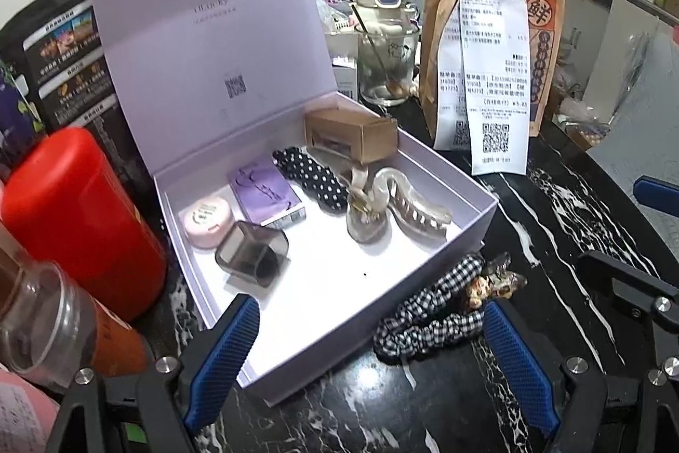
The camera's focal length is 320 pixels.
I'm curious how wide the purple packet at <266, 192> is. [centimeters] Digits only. 5.1
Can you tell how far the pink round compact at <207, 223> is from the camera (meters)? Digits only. 0.257
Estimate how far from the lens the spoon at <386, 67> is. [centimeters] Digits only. 41.6
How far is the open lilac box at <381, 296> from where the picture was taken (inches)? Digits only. 7.2
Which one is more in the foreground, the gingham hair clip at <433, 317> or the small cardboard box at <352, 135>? gingham hair clip
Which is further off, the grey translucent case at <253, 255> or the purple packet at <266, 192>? purple packet
